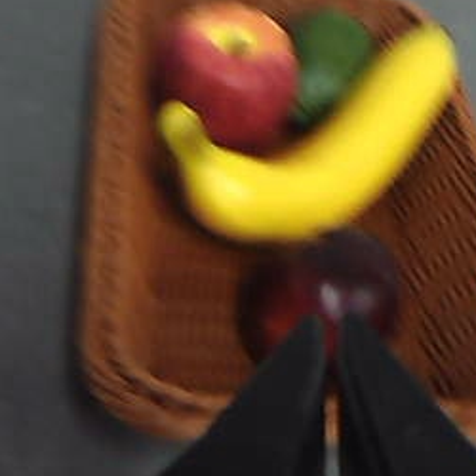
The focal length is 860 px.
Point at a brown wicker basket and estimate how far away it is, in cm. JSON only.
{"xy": [162, 355], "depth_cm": 34.8}
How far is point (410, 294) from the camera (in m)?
0.421
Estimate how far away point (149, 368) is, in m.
0.341
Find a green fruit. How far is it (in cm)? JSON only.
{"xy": [332, 44], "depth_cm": 45.2}
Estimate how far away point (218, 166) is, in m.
0.357
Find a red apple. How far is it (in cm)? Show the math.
Pixel: (227, 59)
Opposite edges: (161, 56), (296, 90)
Apparent size = sqrt((296 - 161)^2 + (90 - 56)^2) = 139 px
Physical size ≈ 6.5 cm
Depth = focal length * physical size / apparent size = 860 * 6.5 / 139 = 40.2 cm
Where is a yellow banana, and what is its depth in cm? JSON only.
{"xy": [303, 193], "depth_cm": 38.4}
